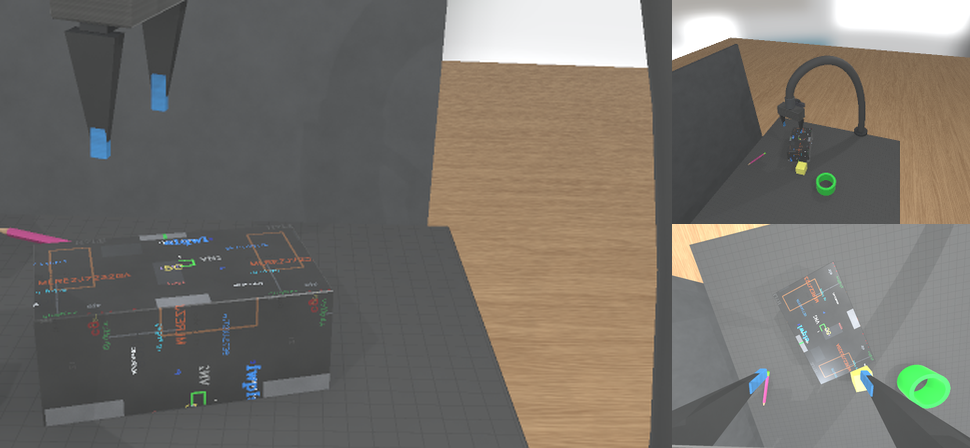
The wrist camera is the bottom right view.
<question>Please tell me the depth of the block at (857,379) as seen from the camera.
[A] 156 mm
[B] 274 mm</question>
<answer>B</answer>
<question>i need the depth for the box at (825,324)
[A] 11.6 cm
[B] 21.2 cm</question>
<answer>B</answer>
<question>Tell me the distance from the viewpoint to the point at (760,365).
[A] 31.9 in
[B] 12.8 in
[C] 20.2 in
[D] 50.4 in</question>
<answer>B</answer>
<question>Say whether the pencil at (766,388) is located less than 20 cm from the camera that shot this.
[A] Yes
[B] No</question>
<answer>B</answer>
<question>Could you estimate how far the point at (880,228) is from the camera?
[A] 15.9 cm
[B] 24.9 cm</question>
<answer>B</answer>
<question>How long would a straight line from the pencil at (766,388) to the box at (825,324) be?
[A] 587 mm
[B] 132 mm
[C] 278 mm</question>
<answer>C</answer>
